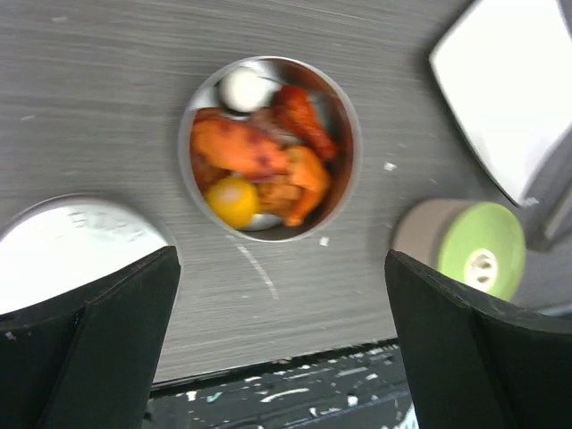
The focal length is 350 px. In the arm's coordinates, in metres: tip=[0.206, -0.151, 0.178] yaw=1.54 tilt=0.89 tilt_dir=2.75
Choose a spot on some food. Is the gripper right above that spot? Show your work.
Food: at (233, 197)
Spot straight below the gripper: (221, 229)
Offset right in the picture ≈ 0.013 m
Offset up in the picture ≈ 0.022 m
Picture right, in the arm's axes = (cos(yaw), sin(yaw)) = (cos(1.54), sin(1.54)) = (0.031, 1.000)
Picture up, in the arm's axes = (-sin(yaw), cos(yaw)) = (-1.000, 0.031)
Move = offset right × picture right + offset up × picture up = 0.013 × (0.031, 1.000) + 0.022 × (-1.000, 0.031) = (-0.022, 0.014) m
New position = tip + move = (0.206, -0.151) + (-0.022, 0.014) = (0.184, -0.137) m
Distance to move = √((-0.022)² + 0.014²) = 0.026 m
Lined up (within 0.02 m)? 0.026 ≥ 0.02, so no
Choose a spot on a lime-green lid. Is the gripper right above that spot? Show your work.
Lime-green lid: at (481, 254)
Spot straight below the gripper: (221, 229)
Offset right in the picture ≈ 0.251 m
Offset up in the picture ≈ -0.031 m
Picture right, in the arm's axes = (cos(yaw), sin(yaw)) = (cos(1.54), sin(1.54)) = (0.031, 1.000)
Picture up, in the arm's axes = (-sin(yaw), cos(yaw)) = (-1.000, 0.031)
Move = offset right × picture right + offset up × picture up = 0.251 × (0.031, 1.000) + (-0.031) × (-1.000, 0.031) = (0.039, 0.250) m
New position = tip + move = (0.206, -0.151) + (0.039, 0.250) = (0.245, 0.099) m
Distance to move = √(0.039² + 0.250²) = 0.253 m
Lined up (within 0.02 m)? 0.253 ≥ 0.02, so no
